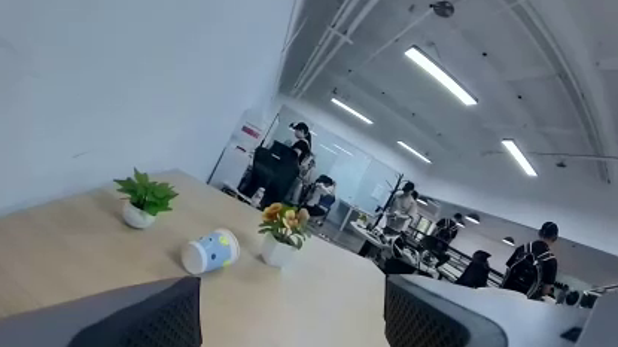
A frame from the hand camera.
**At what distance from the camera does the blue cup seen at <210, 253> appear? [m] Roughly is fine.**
Roughly 0.34 m.

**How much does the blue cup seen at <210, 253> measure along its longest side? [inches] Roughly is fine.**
Roughly 4 in.

